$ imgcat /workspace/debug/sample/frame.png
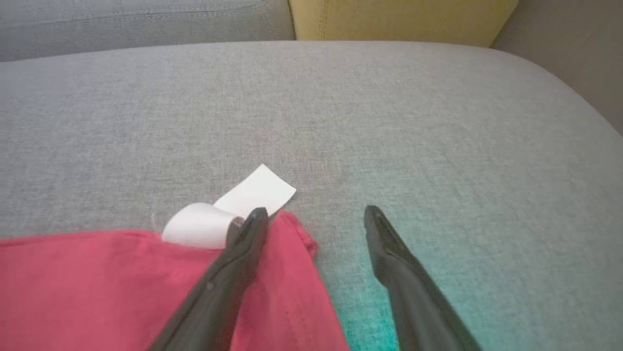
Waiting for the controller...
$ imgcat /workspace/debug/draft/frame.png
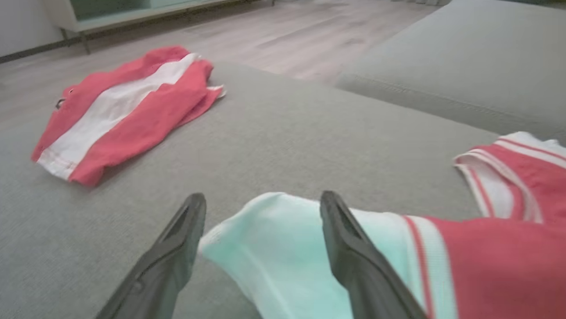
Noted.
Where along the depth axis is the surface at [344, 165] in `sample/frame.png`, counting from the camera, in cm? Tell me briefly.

Looks like 13.7 cm.

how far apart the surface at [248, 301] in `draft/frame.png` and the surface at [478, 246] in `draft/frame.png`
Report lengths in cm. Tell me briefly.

Roughly 12.2 cm in a straight line.

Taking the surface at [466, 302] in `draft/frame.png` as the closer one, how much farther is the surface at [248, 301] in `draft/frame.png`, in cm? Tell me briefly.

3.8 cm.

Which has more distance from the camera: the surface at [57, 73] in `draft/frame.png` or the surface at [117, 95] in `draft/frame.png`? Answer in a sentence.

That would be the surface at [57, 73] in `draft/frame.png`.

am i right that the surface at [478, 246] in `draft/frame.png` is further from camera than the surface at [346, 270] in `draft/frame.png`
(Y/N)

Y

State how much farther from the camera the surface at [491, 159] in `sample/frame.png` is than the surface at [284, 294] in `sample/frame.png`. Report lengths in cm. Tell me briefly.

Approximately 6.0 cm.

